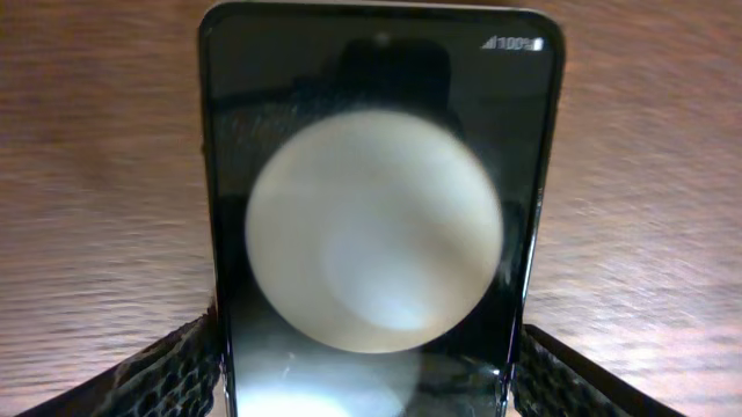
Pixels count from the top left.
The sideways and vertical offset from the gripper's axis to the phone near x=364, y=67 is 0.0 in to the left and 2.5 in up.
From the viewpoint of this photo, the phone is 3.1 in away.
